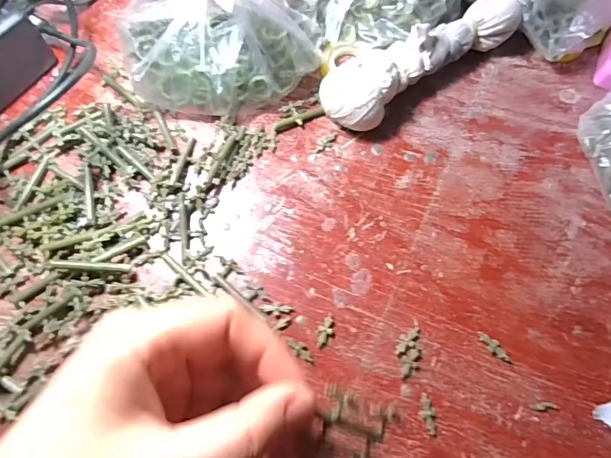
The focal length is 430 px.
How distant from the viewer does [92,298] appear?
0.267 metres

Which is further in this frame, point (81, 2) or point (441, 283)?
point (81, 2)

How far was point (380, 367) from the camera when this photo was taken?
255mm

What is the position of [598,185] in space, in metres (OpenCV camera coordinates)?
(0.202, -0.031, 0.292)

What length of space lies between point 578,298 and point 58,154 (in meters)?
0.363

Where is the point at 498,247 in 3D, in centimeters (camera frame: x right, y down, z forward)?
(12.6, 1.1, 27.9)

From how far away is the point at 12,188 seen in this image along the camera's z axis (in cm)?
29.3

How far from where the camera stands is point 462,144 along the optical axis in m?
0.307

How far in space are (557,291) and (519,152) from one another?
100 millimetres

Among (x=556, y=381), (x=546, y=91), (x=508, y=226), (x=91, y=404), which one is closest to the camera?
(x=91, y=404)

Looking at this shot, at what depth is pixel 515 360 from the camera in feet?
0.841

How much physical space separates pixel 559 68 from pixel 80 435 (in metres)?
0.388

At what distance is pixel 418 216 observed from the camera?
288mm

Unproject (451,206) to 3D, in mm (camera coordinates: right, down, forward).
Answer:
(100, -16, 291)

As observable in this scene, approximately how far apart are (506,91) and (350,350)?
23.1 centimetres

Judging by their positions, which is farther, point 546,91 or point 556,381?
point 546,91

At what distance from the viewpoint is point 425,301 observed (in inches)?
10.56

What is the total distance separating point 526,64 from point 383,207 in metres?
0.177

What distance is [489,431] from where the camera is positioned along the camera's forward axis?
9.61 inches

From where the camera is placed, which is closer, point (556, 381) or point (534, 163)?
point (556, 381)

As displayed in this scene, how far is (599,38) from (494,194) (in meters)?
0.175

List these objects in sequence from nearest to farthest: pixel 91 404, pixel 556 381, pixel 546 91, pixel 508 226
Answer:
pixel 91 404 → pixel 556 381 → pixel 508 226 → pixel 546 91

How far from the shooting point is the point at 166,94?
0.302m
